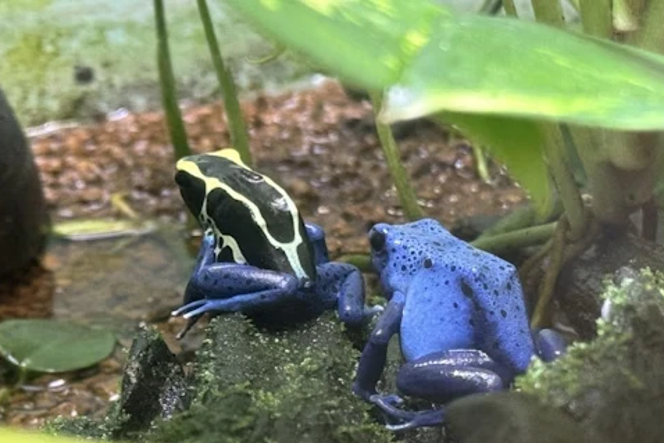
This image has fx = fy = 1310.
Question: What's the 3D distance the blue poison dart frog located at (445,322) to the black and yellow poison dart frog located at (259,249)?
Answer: Approx. 0.051 meters

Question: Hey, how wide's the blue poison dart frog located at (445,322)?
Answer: Approx. 0.030 meters

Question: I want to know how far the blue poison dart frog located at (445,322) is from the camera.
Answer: Approx. 0.246 meters

